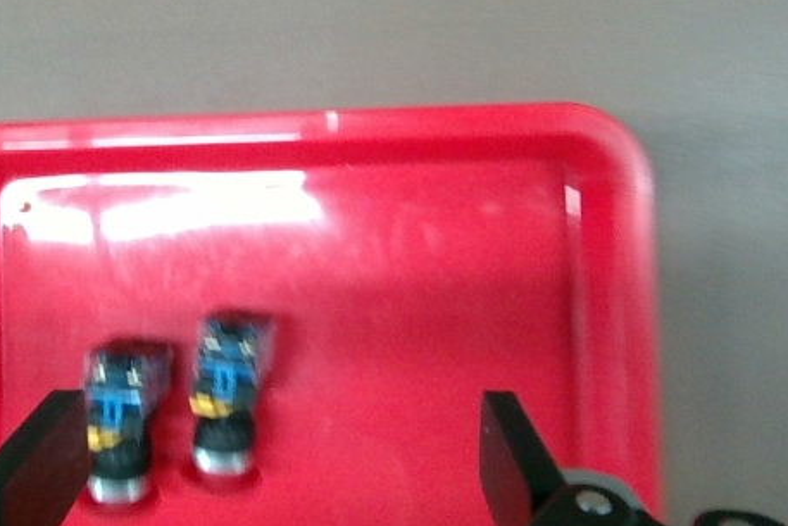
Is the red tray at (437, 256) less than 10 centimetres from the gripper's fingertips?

no

